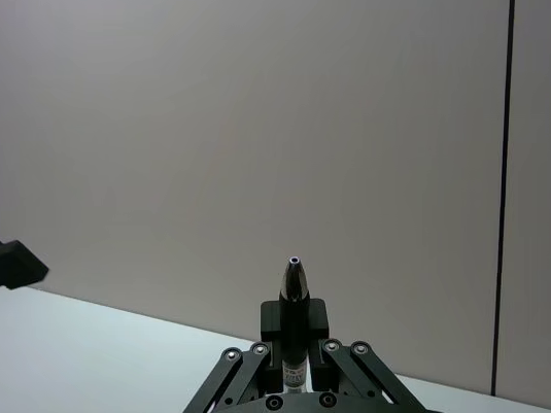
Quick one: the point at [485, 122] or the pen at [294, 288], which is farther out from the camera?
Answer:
the point at [485, 122]
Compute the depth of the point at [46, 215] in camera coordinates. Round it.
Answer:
about 74 cm
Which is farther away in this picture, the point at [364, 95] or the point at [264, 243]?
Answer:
the point at [264, 243]
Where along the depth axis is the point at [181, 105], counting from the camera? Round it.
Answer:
about 53 cm
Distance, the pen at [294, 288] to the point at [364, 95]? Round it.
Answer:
about 33 cm
